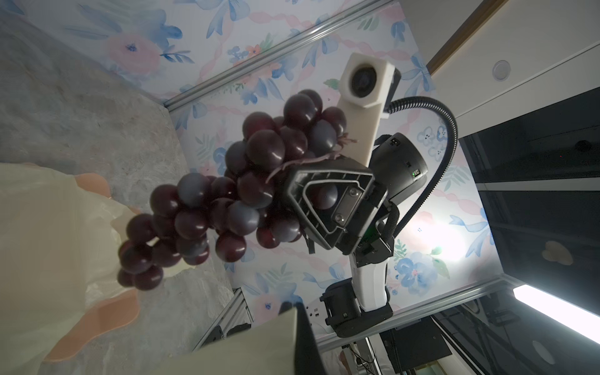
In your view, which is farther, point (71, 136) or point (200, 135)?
point (200, 135)

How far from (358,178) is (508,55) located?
2.16 meters

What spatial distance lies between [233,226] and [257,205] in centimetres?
1.6

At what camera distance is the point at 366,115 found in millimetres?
169

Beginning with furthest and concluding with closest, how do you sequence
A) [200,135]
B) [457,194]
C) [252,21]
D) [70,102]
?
[200,135], [457,194], [252,21], [70,102]

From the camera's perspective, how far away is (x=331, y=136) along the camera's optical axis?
4.73 inches

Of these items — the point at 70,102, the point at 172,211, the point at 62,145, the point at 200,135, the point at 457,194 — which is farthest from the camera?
the point at 200,135

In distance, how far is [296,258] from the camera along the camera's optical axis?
2.660 feet

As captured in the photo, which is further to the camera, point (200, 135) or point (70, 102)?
point (200, 135)

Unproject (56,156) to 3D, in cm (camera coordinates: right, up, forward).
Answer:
(-43.1, 6.2, 37.8)

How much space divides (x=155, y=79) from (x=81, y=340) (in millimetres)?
702

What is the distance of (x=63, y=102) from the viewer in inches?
16.81

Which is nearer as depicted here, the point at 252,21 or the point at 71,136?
the point at 71,136

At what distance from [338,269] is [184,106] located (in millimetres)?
853

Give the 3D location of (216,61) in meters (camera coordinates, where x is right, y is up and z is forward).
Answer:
(-0.279, 0.434, 0.739)

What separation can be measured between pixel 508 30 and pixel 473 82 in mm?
385

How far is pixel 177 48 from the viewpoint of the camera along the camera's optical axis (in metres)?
0.63

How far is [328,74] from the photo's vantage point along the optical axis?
794 millimetres

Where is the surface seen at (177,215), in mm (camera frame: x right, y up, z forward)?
(-60, -11, 107)

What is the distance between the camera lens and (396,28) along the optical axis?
0.77 meters

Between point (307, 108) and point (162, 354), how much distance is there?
557 mm

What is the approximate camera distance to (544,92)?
136.5 centimetres

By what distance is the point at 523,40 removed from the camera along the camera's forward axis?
136.0cm
